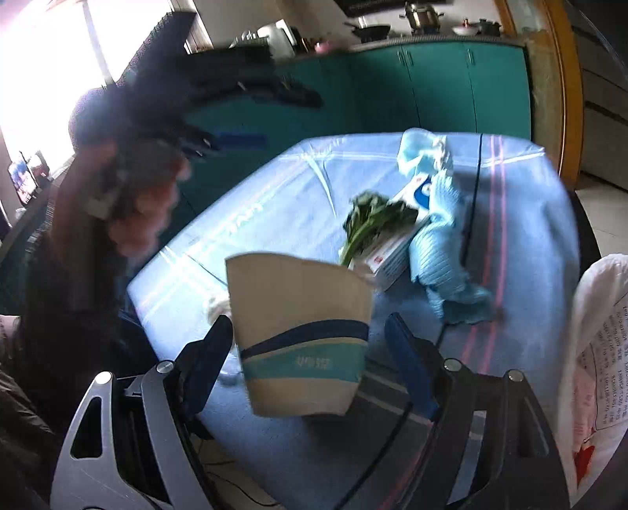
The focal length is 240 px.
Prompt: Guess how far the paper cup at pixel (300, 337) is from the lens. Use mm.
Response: That's 106 mm.

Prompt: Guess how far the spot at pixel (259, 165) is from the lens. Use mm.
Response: That's 982 mm.

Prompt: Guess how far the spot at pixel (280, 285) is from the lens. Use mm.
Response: That's 110 mm.

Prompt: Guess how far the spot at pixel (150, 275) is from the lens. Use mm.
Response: That's 325 mm.

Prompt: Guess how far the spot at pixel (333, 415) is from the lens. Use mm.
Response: That's 120 mm.

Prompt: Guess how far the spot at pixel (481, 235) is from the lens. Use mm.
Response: That's 176 mm.

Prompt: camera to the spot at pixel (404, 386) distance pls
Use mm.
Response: Maybe 119 mm.

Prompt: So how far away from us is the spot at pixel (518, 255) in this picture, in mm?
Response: It's about 145 mm away.

